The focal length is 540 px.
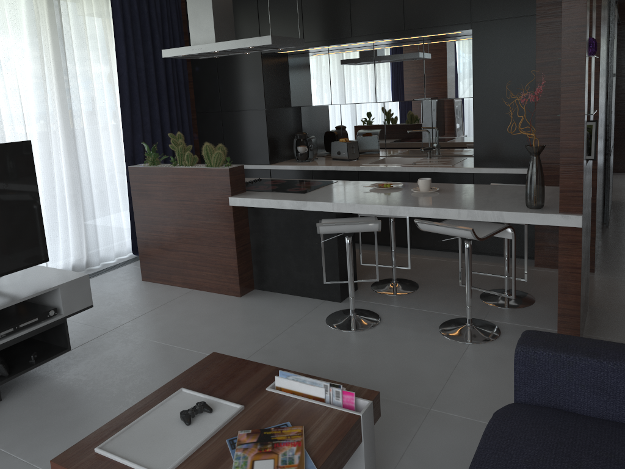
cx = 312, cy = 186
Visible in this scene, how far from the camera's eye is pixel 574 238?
2.76m

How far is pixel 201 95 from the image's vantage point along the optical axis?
580 cm

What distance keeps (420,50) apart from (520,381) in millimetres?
3627

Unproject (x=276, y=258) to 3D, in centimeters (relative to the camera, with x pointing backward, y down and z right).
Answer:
(-397, 53, -26)

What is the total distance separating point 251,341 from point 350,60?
314cm

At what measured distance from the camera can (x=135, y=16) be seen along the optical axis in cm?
518

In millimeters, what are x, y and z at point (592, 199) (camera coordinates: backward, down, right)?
(-3938, 95, 2044)

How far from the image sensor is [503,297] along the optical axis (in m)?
3.60

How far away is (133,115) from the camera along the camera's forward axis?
17.2ft

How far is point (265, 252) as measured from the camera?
4.01m

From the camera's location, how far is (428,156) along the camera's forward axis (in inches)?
204

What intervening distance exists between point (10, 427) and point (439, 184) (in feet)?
9.41

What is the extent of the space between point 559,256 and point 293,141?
11.5 ft

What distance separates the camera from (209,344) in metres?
3.25

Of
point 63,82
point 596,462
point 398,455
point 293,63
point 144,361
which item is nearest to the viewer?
point 596,462

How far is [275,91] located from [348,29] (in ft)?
3.62

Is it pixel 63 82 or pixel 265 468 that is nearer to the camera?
pixel 265 468

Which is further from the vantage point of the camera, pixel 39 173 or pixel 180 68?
pixel 180 68

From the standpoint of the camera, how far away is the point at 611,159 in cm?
539

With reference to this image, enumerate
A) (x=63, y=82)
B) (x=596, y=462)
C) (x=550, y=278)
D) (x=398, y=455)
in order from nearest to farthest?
(x=596, y=462), (x=398, y=455), (x=550, y=278), (x=63, y=82)

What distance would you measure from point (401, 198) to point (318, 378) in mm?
1534

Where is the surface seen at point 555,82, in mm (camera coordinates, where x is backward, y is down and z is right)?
(-3920, -757, 1769)

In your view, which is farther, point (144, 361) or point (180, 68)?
point (180, 68)
